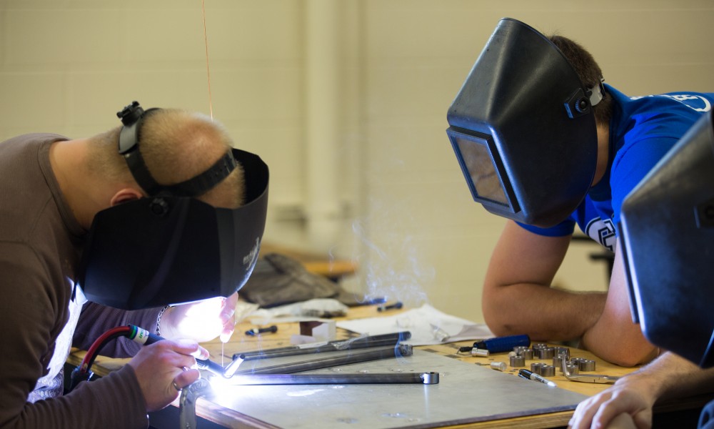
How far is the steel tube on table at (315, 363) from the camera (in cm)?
233.6
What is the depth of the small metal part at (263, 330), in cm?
265.0
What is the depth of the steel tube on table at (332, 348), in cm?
242.5
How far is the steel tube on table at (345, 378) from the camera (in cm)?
221.8
